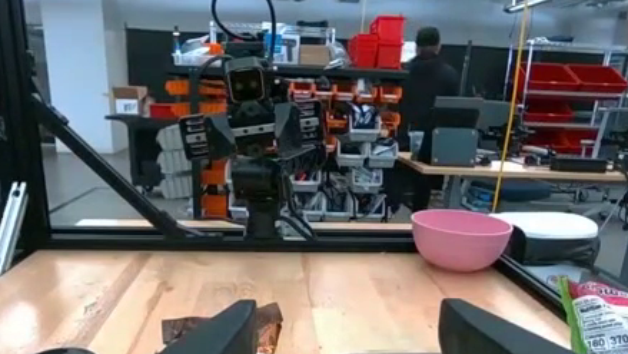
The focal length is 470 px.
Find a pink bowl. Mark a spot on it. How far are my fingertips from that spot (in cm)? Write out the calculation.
Where the fingertips would meet: pixel (347, 316), depth ≈ 10.9 cm
Pink bowl: pixel (461, 235), depth ≈ 65.3 cm
Forward = object depth - fingertip depth = 65.3 - 10.9 = 54.4 cm
Right of the fingertips ≈ 21.3 cm
Down from the fingertips ≈ -2.0 cm
Distance = √(forward² + right² + down²) = √(54.4² + 21.3² + (-2.0)²) = 58.5 cm
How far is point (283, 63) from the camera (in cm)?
229.7
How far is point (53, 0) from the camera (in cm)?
497.2
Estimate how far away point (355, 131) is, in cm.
225.3
